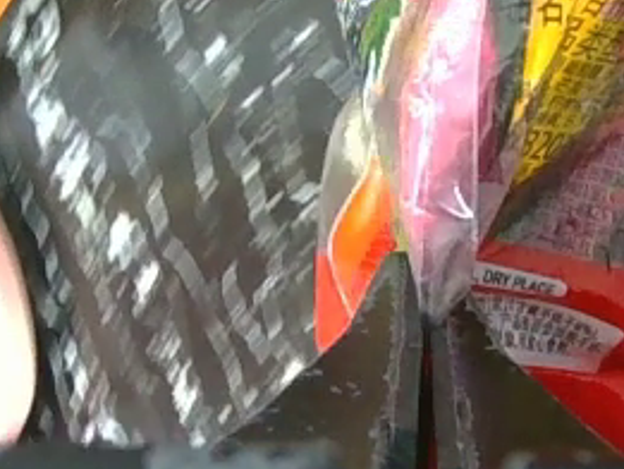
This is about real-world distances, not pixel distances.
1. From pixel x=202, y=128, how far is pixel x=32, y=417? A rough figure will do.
Roughly 13 inches
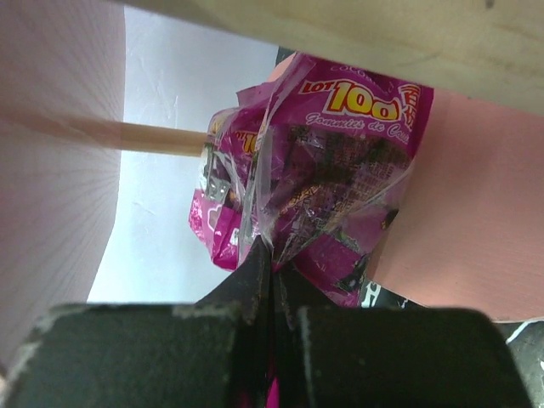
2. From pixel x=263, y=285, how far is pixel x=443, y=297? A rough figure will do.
Roughly 4 inches
